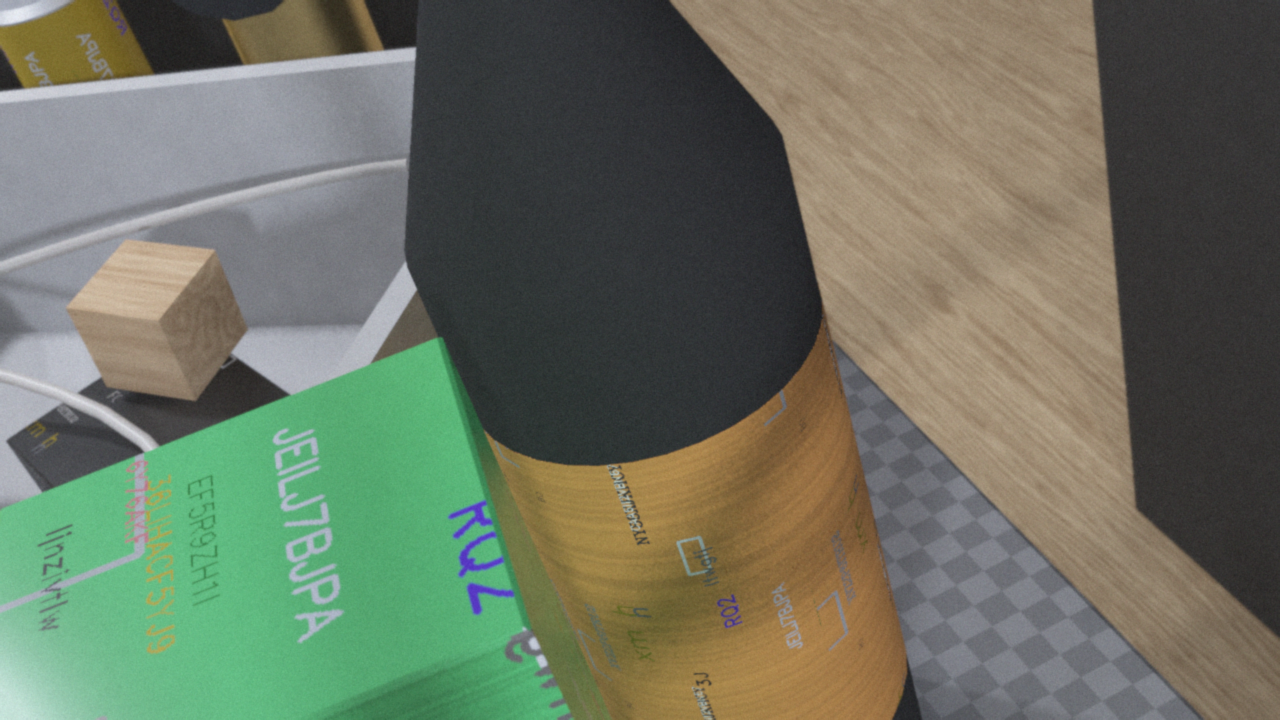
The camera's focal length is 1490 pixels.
The estimated depth of the spot at (635, 92) from the camera is 0.250 m.
As the crow flies, the spot at (319, 67) to the spot at (635, 92) is 0.311 m.
The block at (159, 319) appears at a camera distance of 0.445 m.
From where the picture was taken, the spot at (941, 104) is about 1.787 m away.
The spot at (94, 224) sits 0.621 m from the camera.
The depth offset of the spot at (319, 67) relative to the spot at (193, 287) is 0.075 m.
